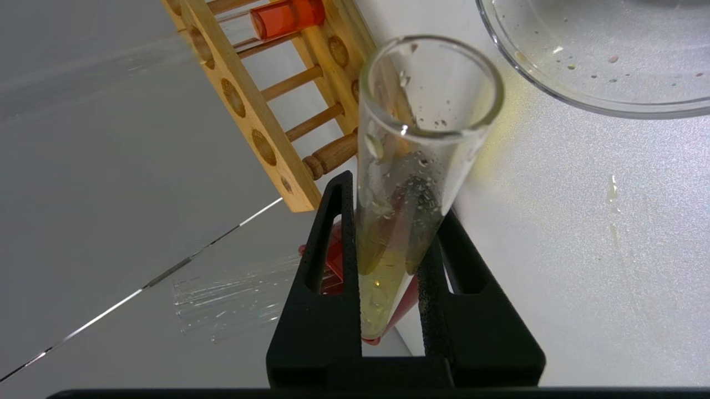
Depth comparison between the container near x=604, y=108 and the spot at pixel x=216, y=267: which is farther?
spot at pixel x=216, y=267
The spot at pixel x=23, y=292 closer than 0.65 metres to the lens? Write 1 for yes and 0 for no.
1
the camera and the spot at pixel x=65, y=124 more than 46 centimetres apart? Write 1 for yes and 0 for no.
0
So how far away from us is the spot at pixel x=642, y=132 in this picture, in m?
0.132
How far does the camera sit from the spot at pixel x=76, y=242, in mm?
327
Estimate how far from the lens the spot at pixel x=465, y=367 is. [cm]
6.6
